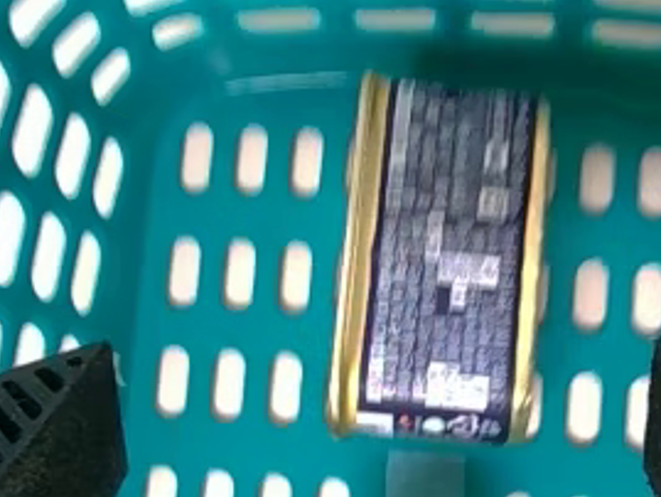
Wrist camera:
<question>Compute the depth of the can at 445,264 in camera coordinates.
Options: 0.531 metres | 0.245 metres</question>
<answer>0.245 metres</answer>
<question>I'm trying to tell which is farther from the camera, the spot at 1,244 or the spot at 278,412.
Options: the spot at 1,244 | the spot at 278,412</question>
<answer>the spot at 278,412</answer>
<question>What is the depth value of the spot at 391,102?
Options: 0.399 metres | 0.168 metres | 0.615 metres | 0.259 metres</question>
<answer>0.259 metres</answer>
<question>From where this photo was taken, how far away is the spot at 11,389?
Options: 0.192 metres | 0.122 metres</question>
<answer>0.122 metres</answer>
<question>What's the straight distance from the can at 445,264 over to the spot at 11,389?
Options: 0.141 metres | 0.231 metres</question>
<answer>0.141 metres</answer>
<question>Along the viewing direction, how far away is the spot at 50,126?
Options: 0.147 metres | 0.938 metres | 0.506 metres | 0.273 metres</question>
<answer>0.273 metres</answer>
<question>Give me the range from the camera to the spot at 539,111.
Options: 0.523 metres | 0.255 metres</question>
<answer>0.255 metres</answer>
